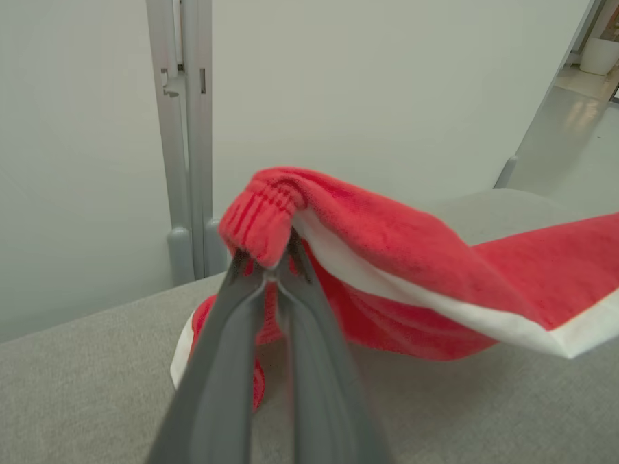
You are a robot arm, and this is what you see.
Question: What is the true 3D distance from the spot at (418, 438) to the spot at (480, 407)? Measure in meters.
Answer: Roughly 0.058 meters.

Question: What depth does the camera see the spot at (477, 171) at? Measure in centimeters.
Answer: Roughly 100.6 centimeters.

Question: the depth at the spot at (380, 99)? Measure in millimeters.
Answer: Roughly 644 millimeters.

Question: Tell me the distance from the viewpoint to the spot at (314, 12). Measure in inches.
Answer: Roughly 18.8 inches.

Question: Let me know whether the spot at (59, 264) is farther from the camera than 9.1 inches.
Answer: Yes.

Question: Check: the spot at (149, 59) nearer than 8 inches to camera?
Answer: No.

